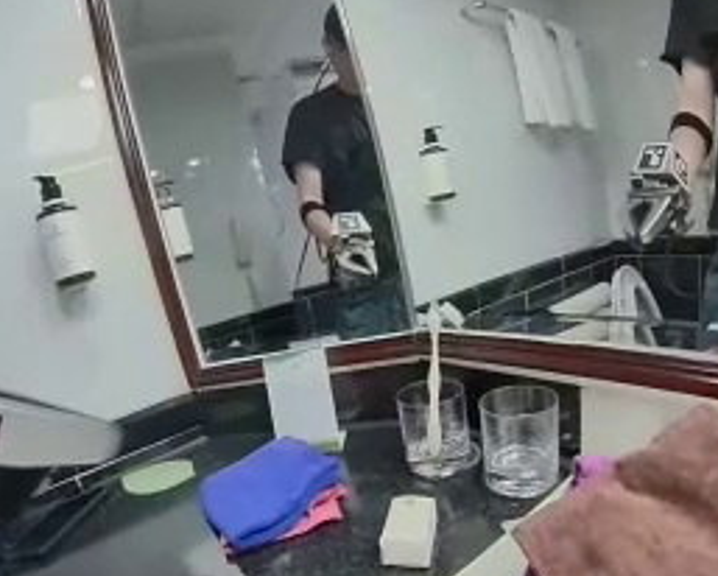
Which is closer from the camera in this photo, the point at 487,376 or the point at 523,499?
the point at 523,499

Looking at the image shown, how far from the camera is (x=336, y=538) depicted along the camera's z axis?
14.12 inches

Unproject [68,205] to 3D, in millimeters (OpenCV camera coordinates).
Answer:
(-405, -137, 531)

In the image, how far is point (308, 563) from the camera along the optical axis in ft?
1.075

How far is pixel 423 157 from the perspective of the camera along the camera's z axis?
967mm

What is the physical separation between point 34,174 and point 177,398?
16.86 inches

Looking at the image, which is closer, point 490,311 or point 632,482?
point 632,482

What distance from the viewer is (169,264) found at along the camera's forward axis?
25.43 inches

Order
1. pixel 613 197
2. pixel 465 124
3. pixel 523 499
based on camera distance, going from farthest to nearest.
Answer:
pixel 613 197 → pixel 465 124 → pixel 523 499

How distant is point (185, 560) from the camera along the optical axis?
1.158 ft

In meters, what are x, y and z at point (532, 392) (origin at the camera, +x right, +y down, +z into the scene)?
(0.180, 0.101, 0.412)

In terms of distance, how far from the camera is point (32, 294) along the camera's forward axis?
0.534 metres

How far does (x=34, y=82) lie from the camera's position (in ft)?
1.813

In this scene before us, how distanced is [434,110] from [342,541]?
3.239 ft

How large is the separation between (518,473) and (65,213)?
65.5 cm

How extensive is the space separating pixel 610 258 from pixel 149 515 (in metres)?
1.824

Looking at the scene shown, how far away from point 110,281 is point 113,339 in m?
0.094

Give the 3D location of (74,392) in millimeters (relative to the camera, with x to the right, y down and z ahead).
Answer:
(-447, 146, 557)

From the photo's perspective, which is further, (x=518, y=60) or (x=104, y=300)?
(x=518, y=60)

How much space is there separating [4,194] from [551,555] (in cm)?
77.7

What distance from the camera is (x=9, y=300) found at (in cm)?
51.3

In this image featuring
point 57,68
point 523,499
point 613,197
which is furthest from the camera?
point 613,197

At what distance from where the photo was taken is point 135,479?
561 mm
